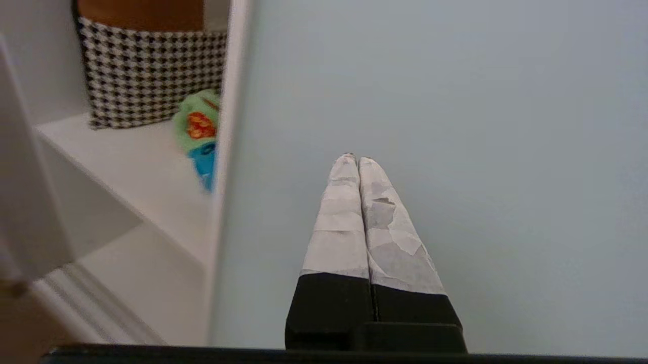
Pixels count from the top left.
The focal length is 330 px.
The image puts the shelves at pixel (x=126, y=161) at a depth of 0.646 m.
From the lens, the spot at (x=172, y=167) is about 0.674 m away.
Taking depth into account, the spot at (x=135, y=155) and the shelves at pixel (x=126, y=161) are 0.023 m apart.
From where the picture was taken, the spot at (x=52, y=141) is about 0.632 m away.
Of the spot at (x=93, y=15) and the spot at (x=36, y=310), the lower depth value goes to the spot at (x=93, y=15).
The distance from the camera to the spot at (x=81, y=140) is 0.652 m.
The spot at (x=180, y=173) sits 0.669 m from the camera.
